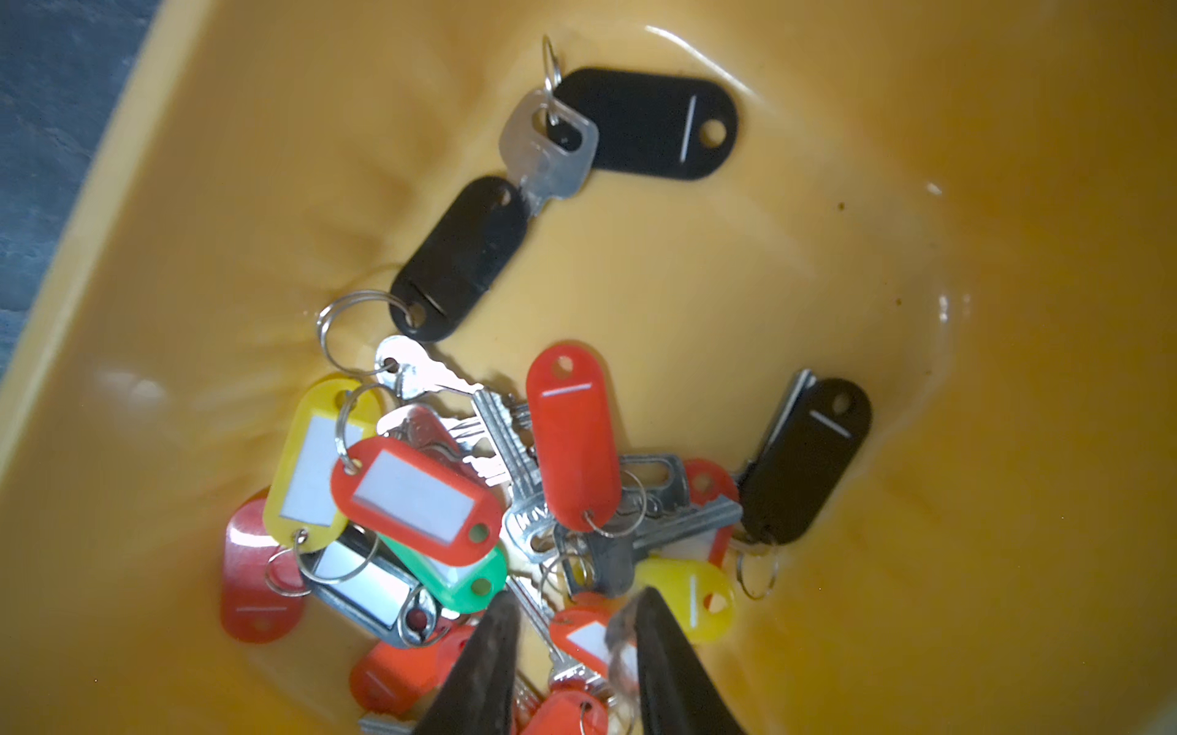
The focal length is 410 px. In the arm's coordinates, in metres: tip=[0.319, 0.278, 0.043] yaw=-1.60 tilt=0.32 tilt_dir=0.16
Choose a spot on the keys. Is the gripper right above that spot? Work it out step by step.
Keys: at (521, 472)
Where the gripper would land: (585, 544)
Offset right in the image: about -0.020 m
Offset up in the image: about 0.017 m
Image right, in the arm's axes = (cos(yaw), sin(yaw)) = (cos(-1.60), sin(-1.60)) = (-0.029, -1.000)
Image up, in the arm's axes = (-sin(yaw), cos(yaw)) = (1.000, -0.029)
Move = offset right * image right + offset up * image up = -0.020 * (-0.029, -1.000) + 0.017 * (1.000, -0.029) = (0.018, 0.020) m
New position = tip + move = (0.319, 0.278) + (0.018, 0.020) = (0.337, 0.298) m
Length of the move = sqrt(0.018^2 + 0.020^2) = 0.027 m
Lined up (within 0.02 m)? 0.027 >= 0.02, so no
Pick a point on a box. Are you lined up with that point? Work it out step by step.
Box: at (891, 253)
Where the gripper would land: (585, 544)
Offset right in the image: about 0.079 m
Offset up in the image: about 0.076 m
Image right, in the arm's axes = (cos(yaw), sin(yaw)) = (cos(-1.60), sin(-1.60)) = (-0.029, -1.000)
Image up, in the arm's axes = (-sin(yaw), cos(yaw)) = (1.000, -0.029)
Move = offset right * image right + offset up * image up = 0.079 * (-0.029, -1.000) + 0.076 * (1.000, -0.029) = (0.074, -0.081) m
New position = tip + move = (0.319, 0.278) + (0.074, -0.081) = (0.393, 0.197) m
Length of the move = sqrt(0.074^2 + (-0.081)^2) = 0.110 m
Lined up (within 0.02 m)? 0.110 >= 0.02, so no
